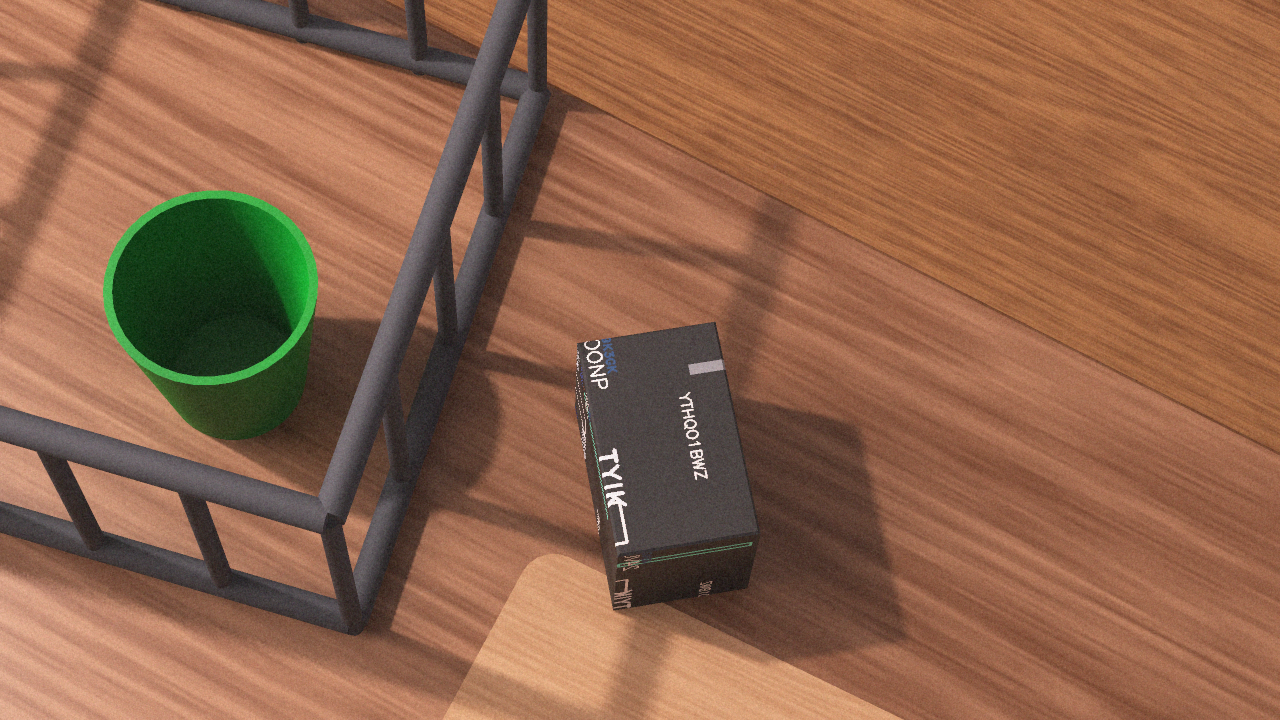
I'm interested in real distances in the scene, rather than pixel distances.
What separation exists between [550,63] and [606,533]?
38.29 inches

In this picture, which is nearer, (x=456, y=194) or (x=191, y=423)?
(x=456, y=194)

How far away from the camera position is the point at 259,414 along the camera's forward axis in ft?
2.878

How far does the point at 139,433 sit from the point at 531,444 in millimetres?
138

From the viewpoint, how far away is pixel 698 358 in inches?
33.63

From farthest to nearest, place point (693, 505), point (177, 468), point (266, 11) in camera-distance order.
1. point (266, 11)
2. point (693, 505)
3. point (177, 468)

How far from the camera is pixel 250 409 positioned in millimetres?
867

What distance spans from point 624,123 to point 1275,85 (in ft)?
3.179

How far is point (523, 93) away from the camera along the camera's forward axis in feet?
3.111

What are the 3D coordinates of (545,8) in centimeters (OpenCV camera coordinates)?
(-3.3, -12.3, 89.4)

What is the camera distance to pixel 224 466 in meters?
0.899

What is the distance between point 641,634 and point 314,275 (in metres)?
0.167

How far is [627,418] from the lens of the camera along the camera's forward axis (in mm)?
845

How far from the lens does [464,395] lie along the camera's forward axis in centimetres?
91.2

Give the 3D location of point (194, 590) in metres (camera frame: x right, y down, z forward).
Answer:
(-0.154, 0.080, 0.881)

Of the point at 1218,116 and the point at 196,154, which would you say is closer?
the point at 196,154

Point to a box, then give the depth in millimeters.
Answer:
[665,465], 839 millimeters

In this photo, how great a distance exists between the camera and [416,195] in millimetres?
942
